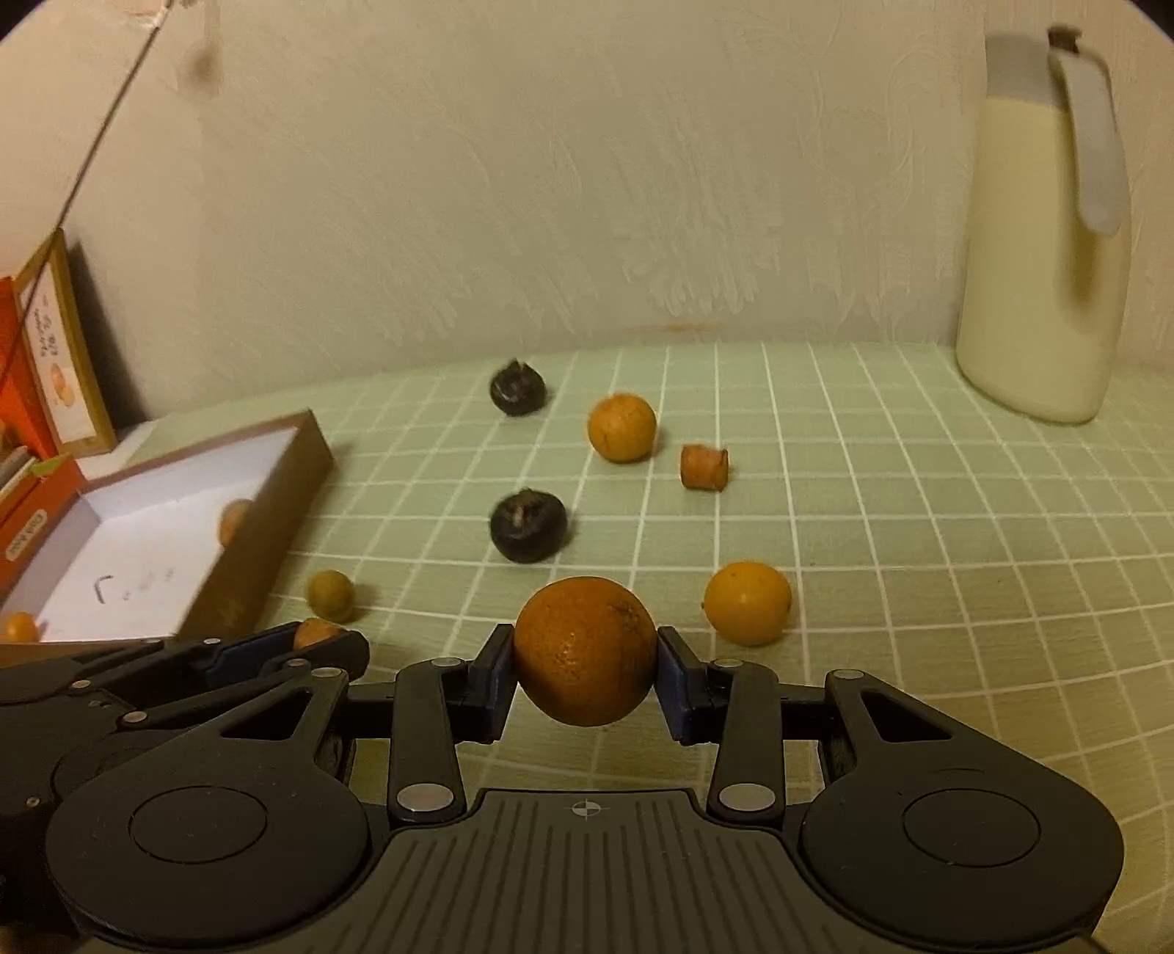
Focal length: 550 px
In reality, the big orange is 3.2 centimeters wide.
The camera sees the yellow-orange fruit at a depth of 19.5 centimeters.
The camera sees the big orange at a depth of 11.5 centimeters.
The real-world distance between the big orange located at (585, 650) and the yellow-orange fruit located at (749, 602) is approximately 10.0 centimeters.
